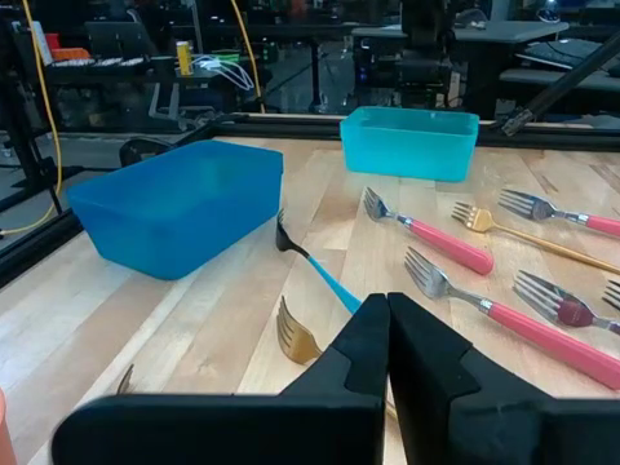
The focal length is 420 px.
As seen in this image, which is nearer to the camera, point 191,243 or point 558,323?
point 558,323

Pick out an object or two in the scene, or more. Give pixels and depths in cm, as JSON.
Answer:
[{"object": "gold fork", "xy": [535, 242], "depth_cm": 40.6}]

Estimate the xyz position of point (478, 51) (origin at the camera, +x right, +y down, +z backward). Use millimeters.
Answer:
(392, -422, -943)

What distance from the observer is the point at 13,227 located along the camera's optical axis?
8.193ft

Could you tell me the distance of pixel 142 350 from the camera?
306 millimetres

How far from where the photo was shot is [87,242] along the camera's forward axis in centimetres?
45.1

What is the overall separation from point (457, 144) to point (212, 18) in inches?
139.25

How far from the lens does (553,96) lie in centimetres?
62.1

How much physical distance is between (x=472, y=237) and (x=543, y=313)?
0.13 m

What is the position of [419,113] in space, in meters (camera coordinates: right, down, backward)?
(0.166, -0.180, -0.622)

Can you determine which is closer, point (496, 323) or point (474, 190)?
point (496, 323)

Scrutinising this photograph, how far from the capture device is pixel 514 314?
0.29m

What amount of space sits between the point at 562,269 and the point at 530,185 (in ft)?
0.68

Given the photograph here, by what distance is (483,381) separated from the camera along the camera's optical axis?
59mm

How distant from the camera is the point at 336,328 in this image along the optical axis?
12.38 inches

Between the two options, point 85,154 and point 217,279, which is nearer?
point 217,279

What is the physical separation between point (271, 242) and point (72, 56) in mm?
2463

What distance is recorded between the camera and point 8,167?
3.38 meters
